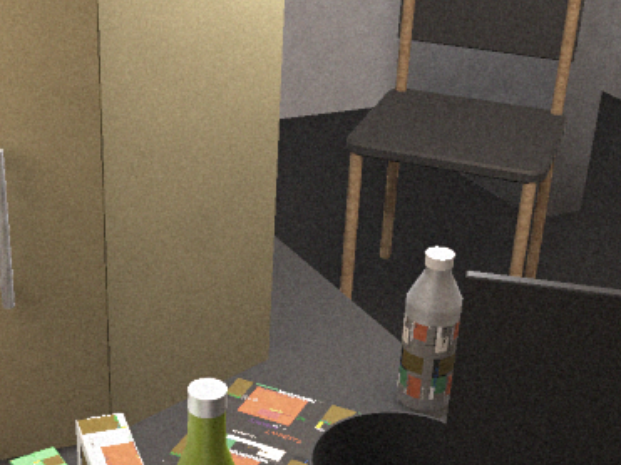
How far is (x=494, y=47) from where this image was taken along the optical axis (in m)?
2.748

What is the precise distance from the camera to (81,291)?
3.640 ft

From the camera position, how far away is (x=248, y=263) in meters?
1.274

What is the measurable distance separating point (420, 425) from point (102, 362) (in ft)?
1.062

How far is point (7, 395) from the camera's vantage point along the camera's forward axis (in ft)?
3.687

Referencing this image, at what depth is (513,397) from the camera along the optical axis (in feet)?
2.180

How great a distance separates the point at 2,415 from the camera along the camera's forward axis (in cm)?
113.1

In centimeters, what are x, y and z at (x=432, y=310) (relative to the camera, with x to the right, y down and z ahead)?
(13.0, 8.3, 122.6)

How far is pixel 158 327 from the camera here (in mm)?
1202

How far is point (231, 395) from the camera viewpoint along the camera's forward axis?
1258mm

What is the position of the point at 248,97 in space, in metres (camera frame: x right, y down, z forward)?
(-0.064, -0.138, 1.185)

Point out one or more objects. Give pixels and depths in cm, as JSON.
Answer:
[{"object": "bottle", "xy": [429, 335], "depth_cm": 123.8}]
